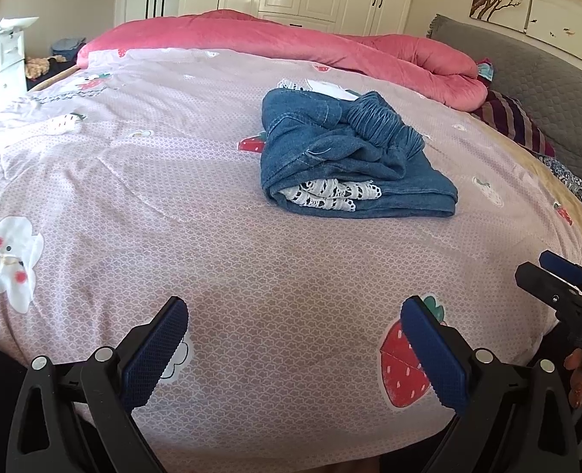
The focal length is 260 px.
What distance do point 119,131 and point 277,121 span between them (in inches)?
7.93

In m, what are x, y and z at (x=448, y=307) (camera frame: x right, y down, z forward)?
(0.108, 0.049, 0.153)

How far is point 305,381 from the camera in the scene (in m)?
0.121

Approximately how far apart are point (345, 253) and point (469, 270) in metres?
0.111

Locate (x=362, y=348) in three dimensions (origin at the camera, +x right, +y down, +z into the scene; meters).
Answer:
(0.039, 0.062, 0.133)

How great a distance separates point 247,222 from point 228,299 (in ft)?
0.198

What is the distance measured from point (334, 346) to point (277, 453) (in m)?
0.067

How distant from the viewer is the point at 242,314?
0.135 meters

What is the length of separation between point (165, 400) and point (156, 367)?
0.160ft

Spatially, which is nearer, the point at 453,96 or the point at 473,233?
the point at 473,233

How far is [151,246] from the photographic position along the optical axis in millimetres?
151

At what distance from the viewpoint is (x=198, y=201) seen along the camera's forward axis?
0.188m

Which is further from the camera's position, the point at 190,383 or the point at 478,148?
the point at 478,148

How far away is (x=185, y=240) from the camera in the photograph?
0.160 meters

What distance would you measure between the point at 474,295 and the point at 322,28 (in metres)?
2.852

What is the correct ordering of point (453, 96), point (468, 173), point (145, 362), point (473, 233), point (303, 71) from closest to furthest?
1. point (145, 362)
2. point (473, 233)
3. point (468, 173)
4. point (303, 71)
5. point (453, 96)

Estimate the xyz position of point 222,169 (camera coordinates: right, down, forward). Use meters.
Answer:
(-0.060, -0.058, 0.221)

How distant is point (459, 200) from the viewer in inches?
9.59

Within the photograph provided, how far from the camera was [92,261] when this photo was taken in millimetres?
132

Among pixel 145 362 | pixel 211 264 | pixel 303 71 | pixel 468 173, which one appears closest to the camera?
pixel 145 362

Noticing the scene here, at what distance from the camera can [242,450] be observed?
9.8 cm

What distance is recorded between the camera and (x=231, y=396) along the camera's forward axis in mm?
112
